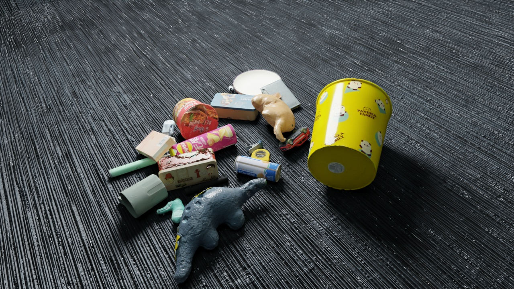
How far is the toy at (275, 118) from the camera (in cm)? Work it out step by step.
Endpoints: (254, 96), (285, 139)
Physical size ≈ 17.8 cm
Size in pixels = √((285 − 254)² + (139 − 96)²) = 53 px
Focal length ≈ 370 px
Distance = focal length × physical size ÷ size in pixels = 370 × 17.8 ÷ 53 = 124.3 cm
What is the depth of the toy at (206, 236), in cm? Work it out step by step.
Endpoints: (176, 266), (266, 180)
Physical size ≈ 32.2 cm
Size in pixels = √((266 − 176)² + (266 − 180)²) = 124 px
Distance = focal length × physical size ÷ size in pixels = 370 × 32.2 ÷ 124 = 96.1 cm
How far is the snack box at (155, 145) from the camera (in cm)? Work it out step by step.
Endpoints: (135, 148), (175, 141)
Physical size ≈ 12.9 cm
Size in pixels = √((175 − 135)² + (148 − 141)²) = 41 px
Distance = focal length × physical size ÷ size in pixels = 370 × 12.9 ÷ 41 = 116.4 cm
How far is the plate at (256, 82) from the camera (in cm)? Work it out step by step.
Endpoints: (234, 89), (279, 75)
Physical size ≈ 18.6 cm
Size in pixels = √((279 − 234)² + (89 − 75)²) = 47 px
Distance = focal length × physical size ÷ size in pixels = 370 × 18.6 ÷ 47 = 146.4 cm
